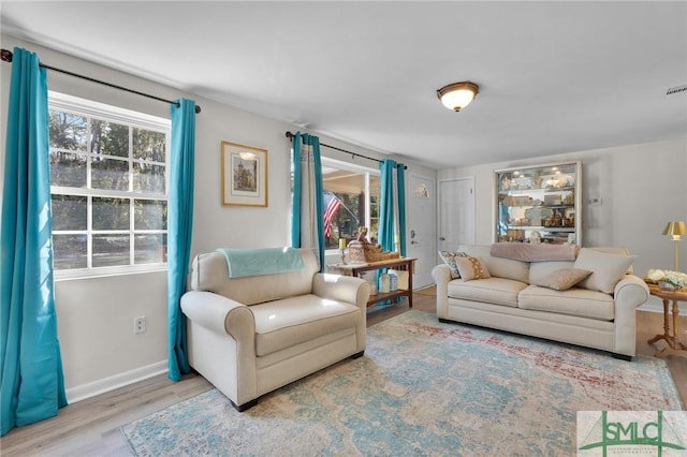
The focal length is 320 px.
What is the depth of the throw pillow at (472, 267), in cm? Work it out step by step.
Endpoints: (455, 258), (490, 277)
Real size ~ 45.8 cm
Size in pixels = sqrt((490 - 455)**2 + (277 - 258)**2) = 40 px
Depth = focal length * real size / size in pixels = 320 * 45.8 / 40 = 366.4 cm
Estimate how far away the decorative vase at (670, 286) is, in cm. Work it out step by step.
Endpoints: (658, 284), (680, 289)
Real size ~ 20.1 cm
Size in pixels = sqrt((680 - 658)**2 + (289 - 284)**2) = 23 px
Depth = focal length * real size / size in pixels = 320 * 20.1 / 23 = 279.7 cm
